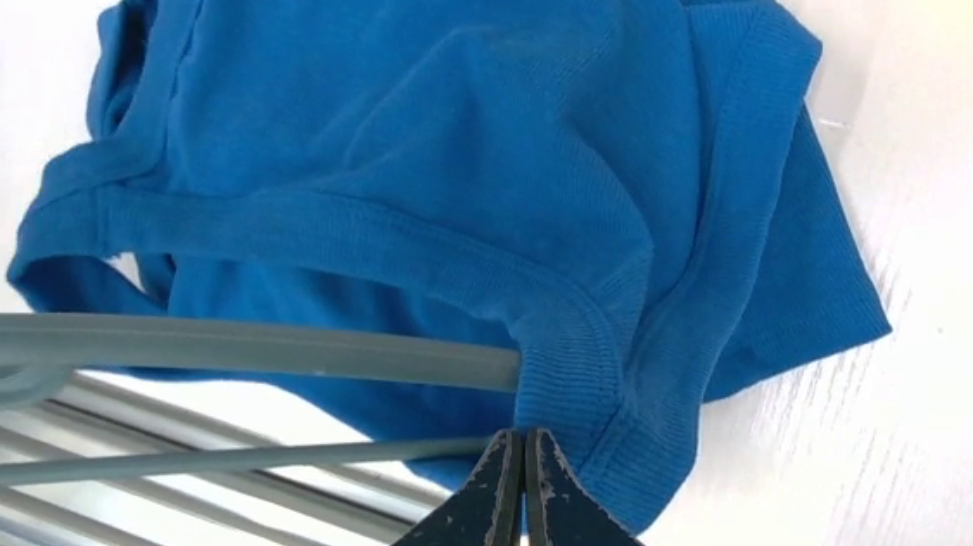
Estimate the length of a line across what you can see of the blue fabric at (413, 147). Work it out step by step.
True size ≈ 32.2 cm
Opposite edges: (100, 29), (887, 327)
Size in the image = sqrt((887 - 100)^2 + (327 - 29)^2) = 842 px
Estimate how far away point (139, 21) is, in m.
0.267
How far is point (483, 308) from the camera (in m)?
0.195
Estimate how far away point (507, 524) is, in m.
0.094
